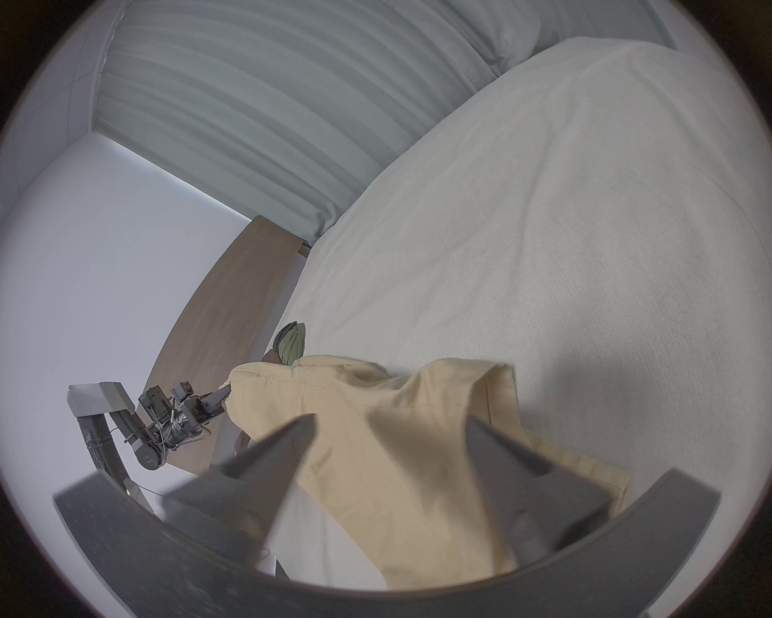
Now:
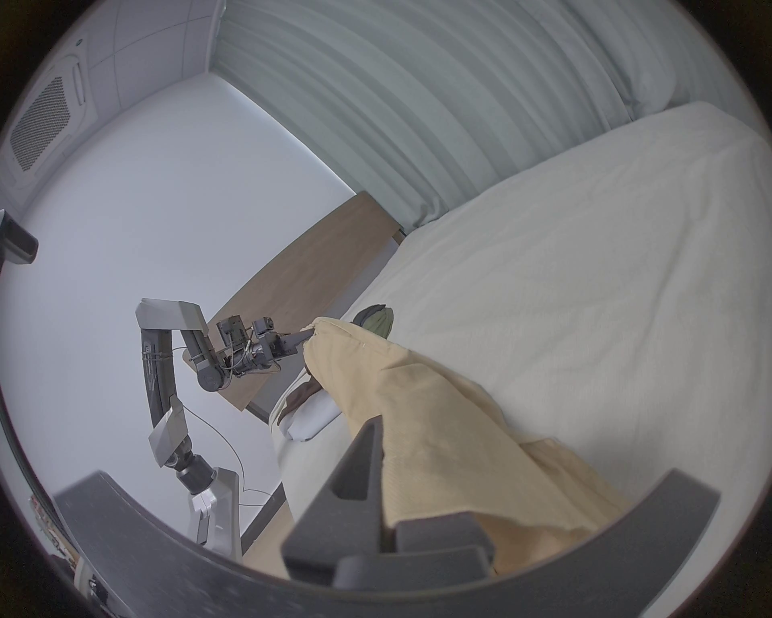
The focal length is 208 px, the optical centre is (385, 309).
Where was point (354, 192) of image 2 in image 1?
[249, 219]
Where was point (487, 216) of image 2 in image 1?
[372, 205]
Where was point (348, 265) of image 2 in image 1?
[260, 294]
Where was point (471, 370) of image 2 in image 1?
[365, 356]
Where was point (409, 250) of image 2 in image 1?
[314, 260]
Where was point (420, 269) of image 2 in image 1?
[322, 276]
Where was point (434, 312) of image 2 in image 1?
[334, 312]
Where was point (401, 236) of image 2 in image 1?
[306, 249]
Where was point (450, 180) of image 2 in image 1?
[337, 182]
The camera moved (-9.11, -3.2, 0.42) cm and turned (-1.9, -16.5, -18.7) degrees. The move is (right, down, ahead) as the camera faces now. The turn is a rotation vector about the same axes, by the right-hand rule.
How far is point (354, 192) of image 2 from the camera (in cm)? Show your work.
Match in image 1: (249, 219)
Lens distortion: too large to triangulate
Depth ≈ 141.6 cm
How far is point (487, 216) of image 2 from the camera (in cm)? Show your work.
Match in image 1: (372, 205)
Lens distortion: too large to triangulate
Depth ≈ 67.8 cm
